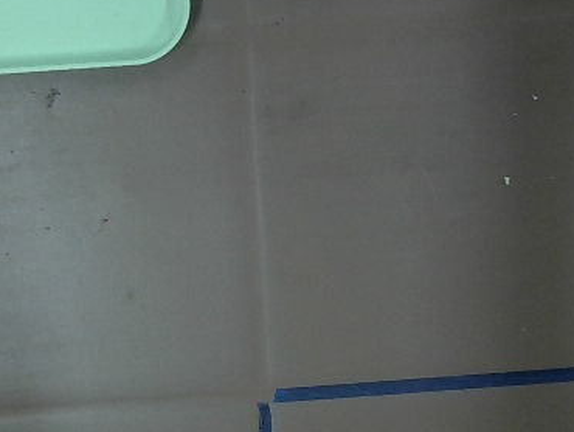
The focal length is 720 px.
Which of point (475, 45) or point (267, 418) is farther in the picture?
point (267, 418)

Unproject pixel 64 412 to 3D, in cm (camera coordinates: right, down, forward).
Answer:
(-14.9, 13.2, 47.5)

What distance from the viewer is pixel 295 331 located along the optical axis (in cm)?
47.7

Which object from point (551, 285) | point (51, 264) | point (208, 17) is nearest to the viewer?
point (208, 17)

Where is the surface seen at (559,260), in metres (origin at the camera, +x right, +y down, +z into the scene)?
(0.175, 0.028, 0.482)

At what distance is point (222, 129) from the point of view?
1.440 ft

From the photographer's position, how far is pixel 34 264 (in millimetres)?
448

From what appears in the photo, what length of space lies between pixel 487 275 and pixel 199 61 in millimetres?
230

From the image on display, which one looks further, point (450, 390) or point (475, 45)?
point (450, 390)

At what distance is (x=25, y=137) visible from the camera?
0.428 meters

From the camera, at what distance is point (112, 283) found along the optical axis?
0.456 meters

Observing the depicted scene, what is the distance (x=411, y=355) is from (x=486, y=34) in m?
0.209

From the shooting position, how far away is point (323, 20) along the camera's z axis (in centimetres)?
42.9

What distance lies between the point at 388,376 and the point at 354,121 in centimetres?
17.3

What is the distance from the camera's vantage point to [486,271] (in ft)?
1.571

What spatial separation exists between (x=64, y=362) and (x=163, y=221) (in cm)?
11.7

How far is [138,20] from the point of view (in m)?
0.417

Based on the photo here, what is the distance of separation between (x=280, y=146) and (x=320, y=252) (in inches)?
2.89

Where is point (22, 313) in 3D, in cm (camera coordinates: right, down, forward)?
(-17.1, 6.3, 45.5)

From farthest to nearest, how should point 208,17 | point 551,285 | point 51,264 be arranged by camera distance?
point 551,285 > point 51,264 > point 208,17

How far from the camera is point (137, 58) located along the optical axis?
42.1 cm

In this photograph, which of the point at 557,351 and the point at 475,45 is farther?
the point at 557,351

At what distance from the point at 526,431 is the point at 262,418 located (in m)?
0.181
